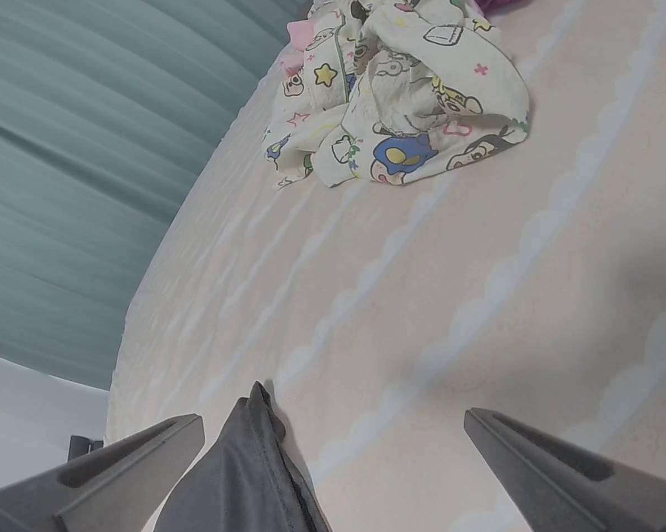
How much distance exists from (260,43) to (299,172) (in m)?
1.33

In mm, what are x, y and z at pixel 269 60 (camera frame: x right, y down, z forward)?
(-313, -1029, 1242)

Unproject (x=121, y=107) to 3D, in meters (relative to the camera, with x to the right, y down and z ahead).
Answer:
(-1.003, -0.765, 1.077)

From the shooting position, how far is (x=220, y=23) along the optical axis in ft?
3.46

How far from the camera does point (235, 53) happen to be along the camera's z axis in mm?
1162

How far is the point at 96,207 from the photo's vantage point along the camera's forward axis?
1.26 m

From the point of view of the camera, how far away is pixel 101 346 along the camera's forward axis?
67.52 inches

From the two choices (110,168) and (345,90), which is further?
(110,168)

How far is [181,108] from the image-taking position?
120.5 cm

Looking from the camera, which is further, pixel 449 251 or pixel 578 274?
pixel 449 251

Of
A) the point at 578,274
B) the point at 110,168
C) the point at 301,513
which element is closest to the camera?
the point at 578,274

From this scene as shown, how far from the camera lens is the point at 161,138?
1.24m

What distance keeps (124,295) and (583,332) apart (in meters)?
2.11

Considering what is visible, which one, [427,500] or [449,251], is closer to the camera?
[427,500]

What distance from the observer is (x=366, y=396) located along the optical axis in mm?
164

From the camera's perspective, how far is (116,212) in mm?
1324

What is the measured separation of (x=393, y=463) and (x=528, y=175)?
0.574 feet

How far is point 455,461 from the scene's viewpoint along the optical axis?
113mm

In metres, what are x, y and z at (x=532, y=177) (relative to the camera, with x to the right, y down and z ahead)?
(0.112, -0.050, 0.139)

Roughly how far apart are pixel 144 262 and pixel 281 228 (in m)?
1.63

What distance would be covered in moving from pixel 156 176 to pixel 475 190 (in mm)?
1599

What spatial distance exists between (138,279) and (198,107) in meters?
1.09

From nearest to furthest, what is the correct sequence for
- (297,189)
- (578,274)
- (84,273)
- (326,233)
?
1. (578,274)
2. (326,233)
3. (297,189)
4. (84,273)
